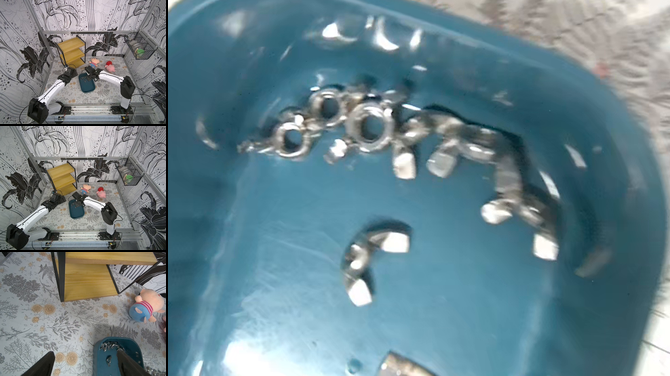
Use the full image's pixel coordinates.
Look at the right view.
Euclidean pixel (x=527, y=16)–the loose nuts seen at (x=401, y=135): 0.072 m
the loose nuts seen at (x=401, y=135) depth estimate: 0.185 m
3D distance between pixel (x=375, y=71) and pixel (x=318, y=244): 0.070 m
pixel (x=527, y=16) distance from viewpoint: 0.193 m
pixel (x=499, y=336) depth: 0.186 m
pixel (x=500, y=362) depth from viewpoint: 0.186 m
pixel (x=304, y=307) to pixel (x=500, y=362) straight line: 0.084 m
